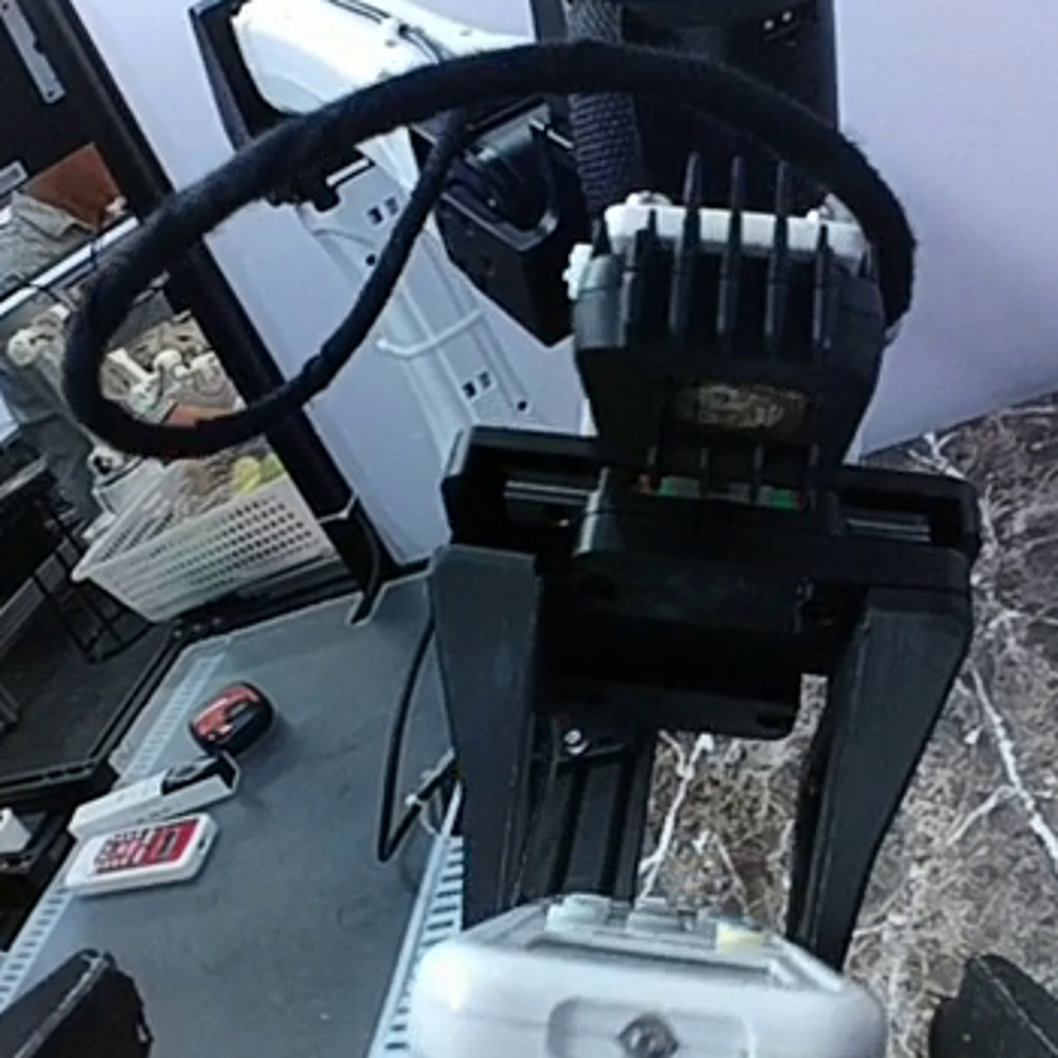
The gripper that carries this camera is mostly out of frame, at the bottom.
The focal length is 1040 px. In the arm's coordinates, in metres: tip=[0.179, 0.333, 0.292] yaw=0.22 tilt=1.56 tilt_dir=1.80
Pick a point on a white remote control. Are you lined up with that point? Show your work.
White remote control: at (678, 1026)
Where the gripper would land if it went straight down: (542, 1023)
Error right in the image ≈ 0.014 m
Error up in the image ≈ -0.003 m
Image right, in the arm's axes = (cos(yaw), sin(yaw)) = (cos(0.22), sin(0.22)) = (0.976, 0.218)
Image up, in the arm's axes = (-sin(yaw), cos(yaw)) = (-0.218, 0.976)
Move = error right * image right + error up * image up = 0.014 * (0.976, 0.218) + (-0.003) * (-0.218, 0.976) = (0.014, 0.000) m
Target = tip + move = (0.179, 0.333) + (0.014, 0.000) = (0.193, 0.333) m
Length of the move = sqrt(0.014^2 + 0.000^2) = 0.014 m
Lined up (within 0.02 m)? 0.014 < 0.02, so yes
